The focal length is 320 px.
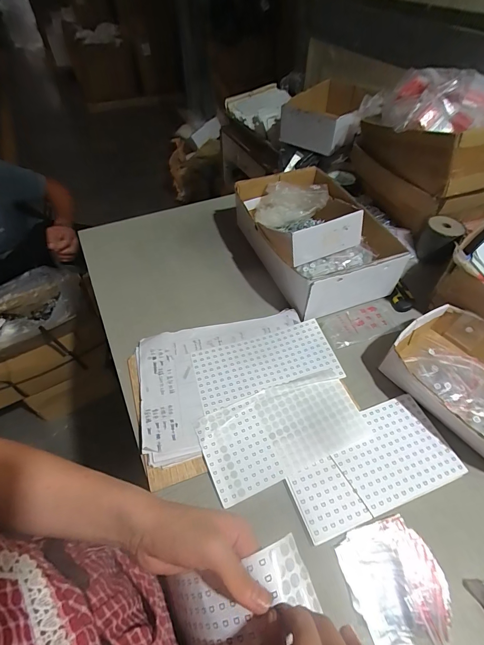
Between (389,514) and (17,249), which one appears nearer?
(389,514)

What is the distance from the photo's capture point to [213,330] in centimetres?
59.0

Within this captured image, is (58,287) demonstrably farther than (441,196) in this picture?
Yes

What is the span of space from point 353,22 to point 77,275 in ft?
4.174

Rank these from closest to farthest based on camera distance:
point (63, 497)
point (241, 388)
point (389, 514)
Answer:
point (63, 497)
point (389, 514)
point (241, 388)

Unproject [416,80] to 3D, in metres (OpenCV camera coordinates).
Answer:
(0.379, -0.527, 0.705)

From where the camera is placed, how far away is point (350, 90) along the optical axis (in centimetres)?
96.4

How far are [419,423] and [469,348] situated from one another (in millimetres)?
192

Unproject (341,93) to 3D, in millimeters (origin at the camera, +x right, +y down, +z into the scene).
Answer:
(301, -689, 975)

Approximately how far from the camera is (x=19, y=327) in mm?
1037

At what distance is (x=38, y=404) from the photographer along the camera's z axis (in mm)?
1215

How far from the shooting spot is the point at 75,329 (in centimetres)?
114.2

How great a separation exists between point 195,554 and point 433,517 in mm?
321

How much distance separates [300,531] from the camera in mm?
401

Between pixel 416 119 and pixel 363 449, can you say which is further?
pixel 416 119

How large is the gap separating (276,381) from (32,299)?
113.4 cm

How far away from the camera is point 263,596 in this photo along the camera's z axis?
0.264m

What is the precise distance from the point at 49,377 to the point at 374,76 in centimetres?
140.4

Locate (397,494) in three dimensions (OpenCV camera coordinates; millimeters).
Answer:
(203, 225, 424)

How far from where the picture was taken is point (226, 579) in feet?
0.857

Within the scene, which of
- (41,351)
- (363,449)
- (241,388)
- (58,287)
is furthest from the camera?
(58,287)

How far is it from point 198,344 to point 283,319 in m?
0.163

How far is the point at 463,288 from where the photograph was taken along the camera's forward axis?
1.794 ft
